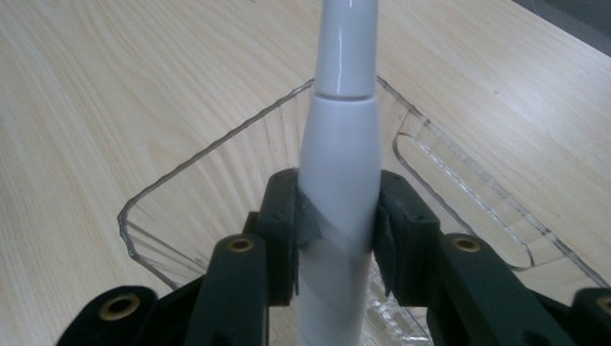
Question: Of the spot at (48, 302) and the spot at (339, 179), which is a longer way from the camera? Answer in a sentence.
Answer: Of the spot at (48, 302) and the spot at (339, 179), the one sitting further away is the spot at (48, 302).

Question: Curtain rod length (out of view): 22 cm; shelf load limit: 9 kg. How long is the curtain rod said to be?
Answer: 22 cm

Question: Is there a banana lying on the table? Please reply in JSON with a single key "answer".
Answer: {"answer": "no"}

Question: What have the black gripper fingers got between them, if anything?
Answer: They are holding a smooth, white, rod-shaped object upright.

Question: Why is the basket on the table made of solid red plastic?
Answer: It isn't red or solid-coloured; the basket is clear and see-through.

